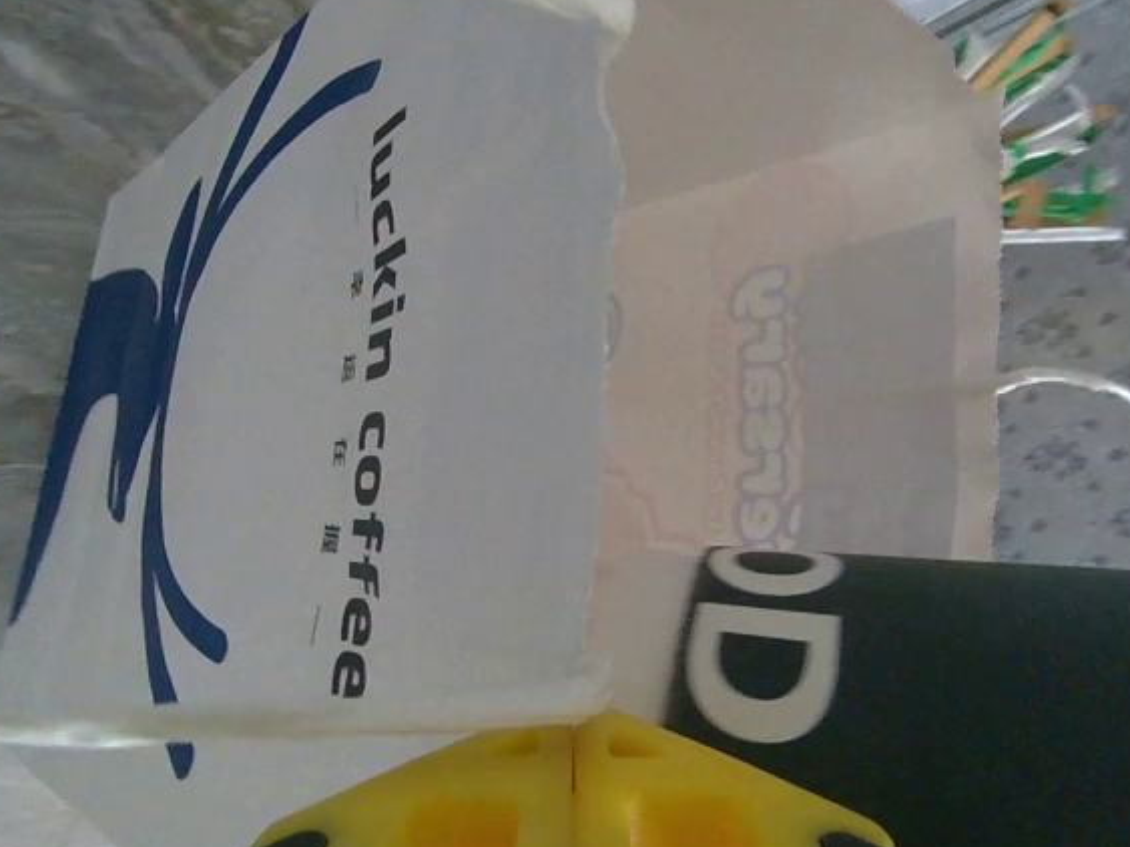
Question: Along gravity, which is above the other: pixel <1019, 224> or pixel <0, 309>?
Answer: Pixel <1019, 224> is higher.

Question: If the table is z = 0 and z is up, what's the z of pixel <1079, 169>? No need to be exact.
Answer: It's 20 cm up.

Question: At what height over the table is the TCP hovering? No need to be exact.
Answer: I'd estimate 33 cm.

